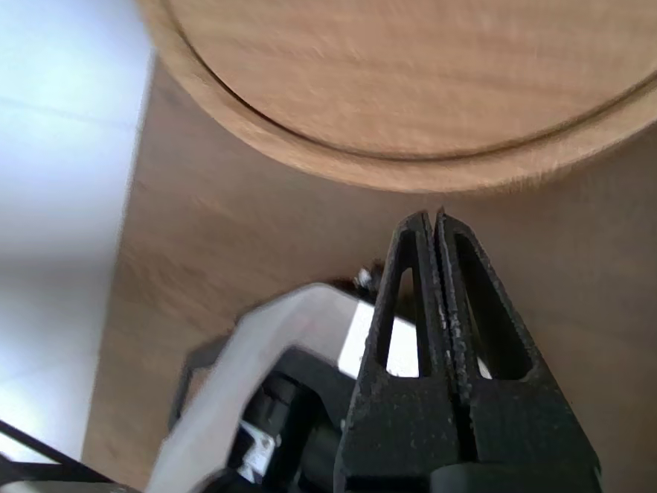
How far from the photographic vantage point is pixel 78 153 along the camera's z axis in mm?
944

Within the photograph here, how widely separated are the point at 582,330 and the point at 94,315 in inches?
39.96

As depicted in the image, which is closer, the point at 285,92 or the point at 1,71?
the point at 285,92

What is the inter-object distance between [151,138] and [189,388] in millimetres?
582

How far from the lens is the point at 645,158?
732mm

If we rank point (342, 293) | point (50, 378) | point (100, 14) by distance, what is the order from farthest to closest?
point (50, 378), point (100, 14), point (342, 293)

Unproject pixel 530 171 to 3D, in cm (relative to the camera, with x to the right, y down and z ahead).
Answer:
(9.6, -3.5, 21.7)

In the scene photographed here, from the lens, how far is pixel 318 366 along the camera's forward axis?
0.69 meters

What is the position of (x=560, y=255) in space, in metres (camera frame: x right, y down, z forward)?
(0.406, 0.015, 0.800)

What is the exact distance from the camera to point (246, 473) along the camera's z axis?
0.79 m

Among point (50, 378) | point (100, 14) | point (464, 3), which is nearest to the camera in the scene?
point (464, 3)

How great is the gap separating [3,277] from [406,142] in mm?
923

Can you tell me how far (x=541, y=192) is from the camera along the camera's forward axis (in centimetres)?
81.0

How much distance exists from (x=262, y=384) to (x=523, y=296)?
1.551ft

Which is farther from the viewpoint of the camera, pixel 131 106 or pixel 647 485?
pixel 131 106

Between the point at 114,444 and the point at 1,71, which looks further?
the point at 114,444

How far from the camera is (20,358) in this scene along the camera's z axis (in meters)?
1.02

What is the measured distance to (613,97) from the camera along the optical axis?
200 mm

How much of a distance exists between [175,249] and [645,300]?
93.7 centimetres

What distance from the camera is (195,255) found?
1085 mm

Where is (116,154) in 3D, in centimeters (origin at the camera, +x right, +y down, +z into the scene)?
(-42.3, -18.6, 101.7)

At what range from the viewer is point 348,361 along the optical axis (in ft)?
2.18

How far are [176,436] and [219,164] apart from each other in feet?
1.77
